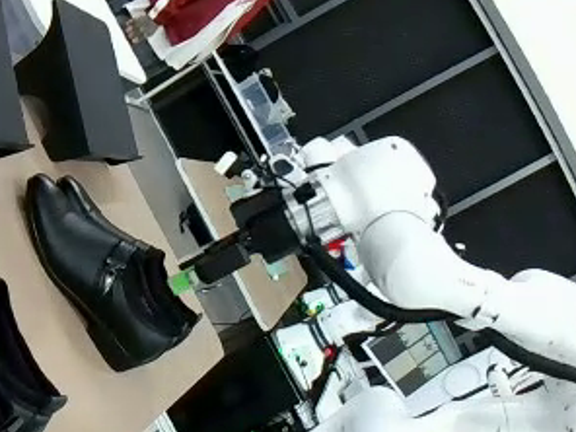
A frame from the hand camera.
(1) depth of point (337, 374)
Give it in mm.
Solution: 2526
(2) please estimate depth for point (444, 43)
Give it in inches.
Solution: 183.3
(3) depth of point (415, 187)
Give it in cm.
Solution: 82.9
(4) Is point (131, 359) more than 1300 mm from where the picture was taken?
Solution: No.
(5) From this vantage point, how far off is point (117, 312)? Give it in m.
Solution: 0.801
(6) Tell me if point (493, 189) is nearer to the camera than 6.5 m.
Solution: Yes.
